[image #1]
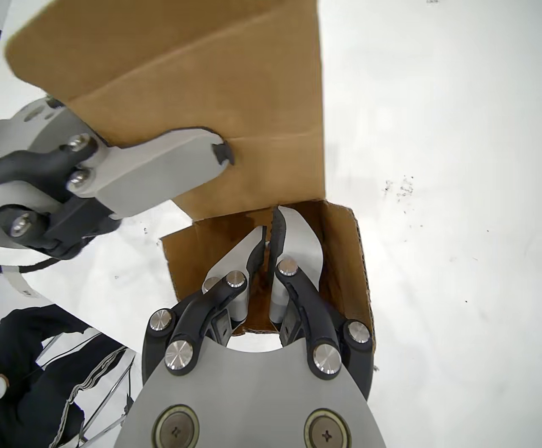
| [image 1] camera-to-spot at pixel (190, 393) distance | 5.4 centimetres. |
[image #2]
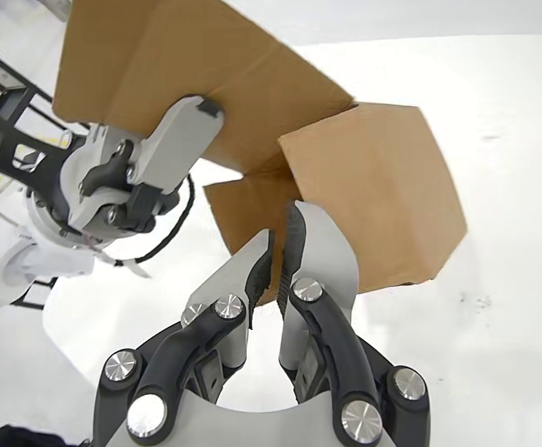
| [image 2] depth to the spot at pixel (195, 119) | 11.8 centimetres. |
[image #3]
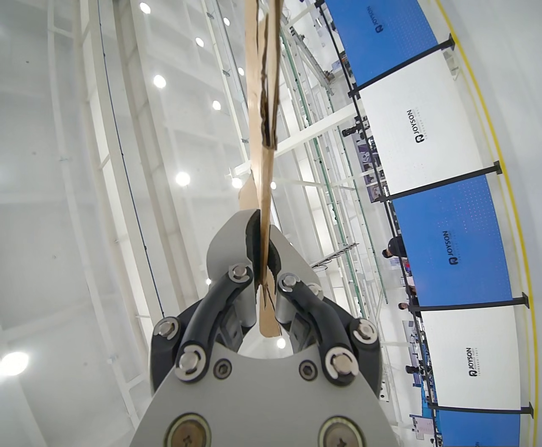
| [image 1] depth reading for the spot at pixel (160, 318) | 7.6 centimetres. |
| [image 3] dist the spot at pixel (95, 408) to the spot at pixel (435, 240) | 508.8 centimetres. |
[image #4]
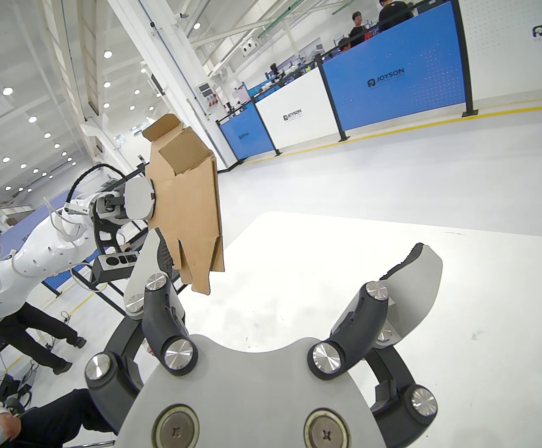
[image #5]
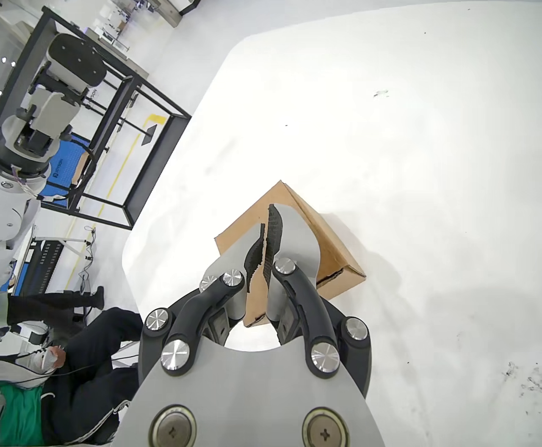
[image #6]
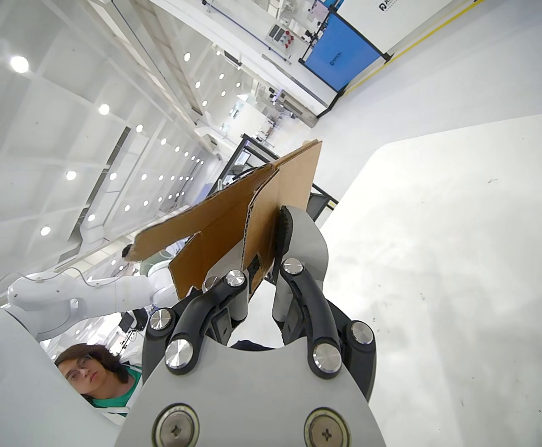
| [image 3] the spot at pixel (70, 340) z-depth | 282.9 centimetres. |
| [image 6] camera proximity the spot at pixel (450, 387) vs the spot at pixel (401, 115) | The spot at pixel (450, 387). |
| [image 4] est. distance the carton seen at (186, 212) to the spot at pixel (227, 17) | 615.7 centimetres. |
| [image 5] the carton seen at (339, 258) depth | 13.1 centimetres. |
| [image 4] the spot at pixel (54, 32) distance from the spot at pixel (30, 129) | 238.2 centimetres. |
